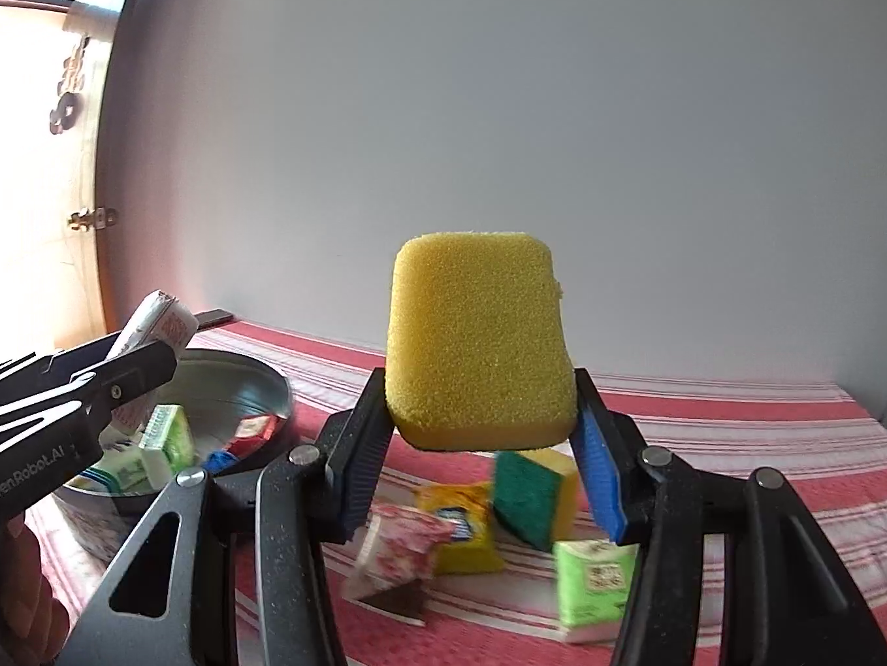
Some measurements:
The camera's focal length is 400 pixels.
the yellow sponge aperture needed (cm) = 4.9
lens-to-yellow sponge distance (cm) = 10.7
